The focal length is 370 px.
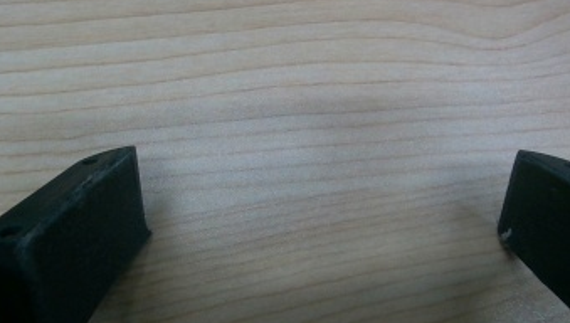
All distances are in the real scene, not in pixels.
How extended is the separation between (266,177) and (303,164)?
11 mm

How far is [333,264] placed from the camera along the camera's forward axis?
3.63 inches

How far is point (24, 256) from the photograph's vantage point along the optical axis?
53 mm

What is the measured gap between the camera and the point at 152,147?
105 millimetres

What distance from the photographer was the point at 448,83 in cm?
11.3

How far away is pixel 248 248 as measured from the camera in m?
0.094

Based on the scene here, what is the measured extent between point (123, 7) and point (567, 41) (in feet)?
0.500

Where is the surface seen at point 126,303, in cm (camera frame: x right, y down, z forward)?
(-3.8, 3.4, 8.9)

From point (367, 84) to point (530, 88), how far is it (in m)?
0.051

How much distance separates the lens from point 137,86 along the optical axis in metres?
0.113

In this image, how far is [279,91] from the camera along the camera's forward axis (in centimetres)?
11.2

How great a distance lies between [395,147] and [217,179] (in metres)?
0.051

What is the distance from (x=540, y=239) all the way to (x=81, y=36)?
0.464ft

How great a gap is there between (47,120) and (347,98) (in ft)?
0.296

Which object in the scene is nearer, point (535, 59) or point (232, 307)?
point (232, 307)

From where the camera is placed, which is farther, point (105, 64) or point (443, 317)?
point (105, 64)

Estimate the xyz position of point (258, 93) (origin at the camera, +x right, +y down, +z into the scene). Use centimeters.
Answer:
(-0.8, -2.1, 11.2)

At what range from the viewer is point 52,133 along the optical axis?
0.107 metres

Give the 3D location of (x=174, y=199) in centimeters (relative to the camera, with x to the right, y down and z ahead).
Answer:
(-3.0, 1.0, 9.9)

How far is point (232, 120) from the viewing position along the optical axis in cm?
10.8
